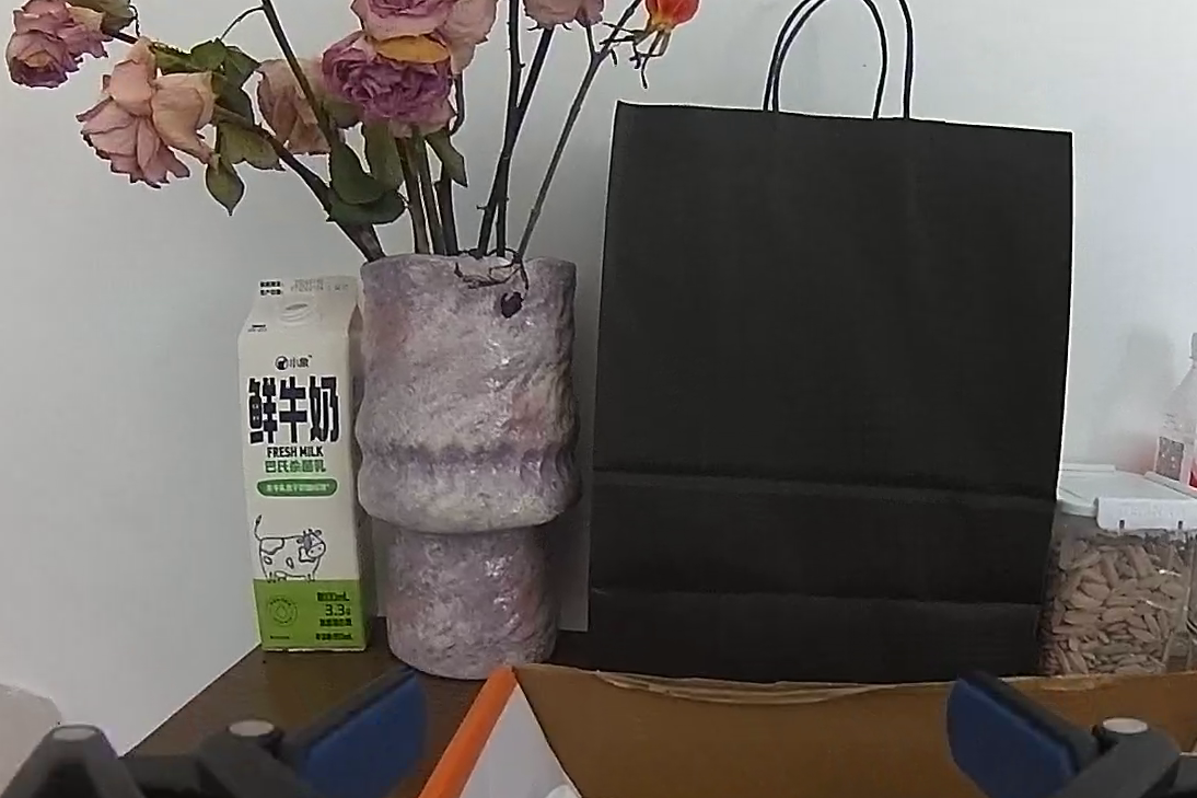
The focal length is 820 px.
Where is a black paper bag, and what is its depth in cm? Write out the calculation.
Position in the image: (826, 423)
Opposite edges: (598, 385), (1062, 411)
Apparent span = √((1062 - 598)² + (411 - 385)²) = 465 px
True span ≈ 25.0 cm
Depth = focal length · true span / apparent span = 820 · 25.0 / 465 = 44.1 cm
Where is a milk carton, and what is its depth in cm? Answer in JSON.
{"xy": [298, 373], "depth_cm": 44.5}
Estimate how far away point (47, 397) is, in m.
0.553
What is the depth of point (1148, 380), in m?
0.523
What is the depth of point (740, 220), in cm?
41.5
